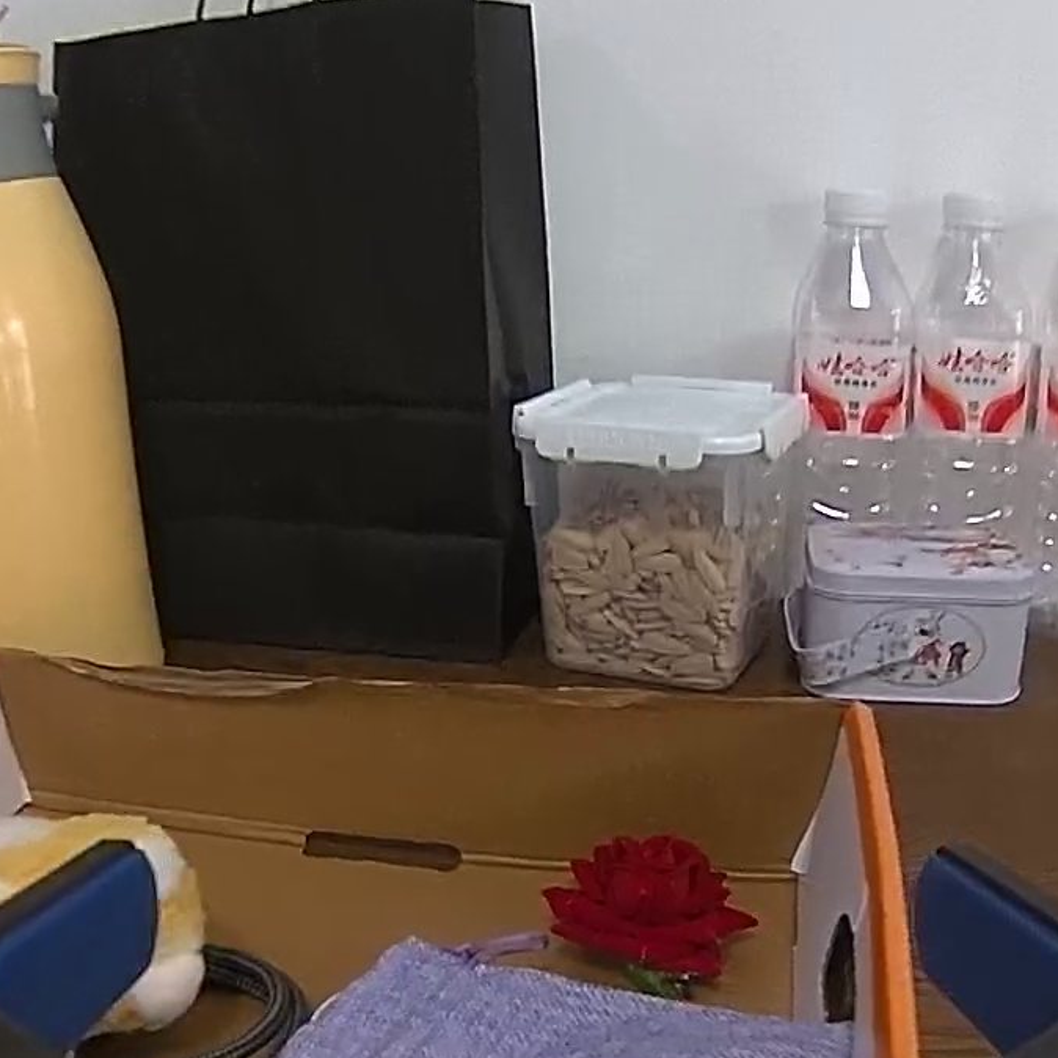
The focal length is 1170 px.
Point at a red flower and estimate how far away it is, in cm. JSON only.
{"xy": [647, 898], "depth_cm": 33.5}
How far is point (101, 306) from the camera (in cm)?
50.3
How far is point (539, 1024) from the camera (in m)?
0.27
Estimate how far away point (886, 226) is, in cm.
55.7
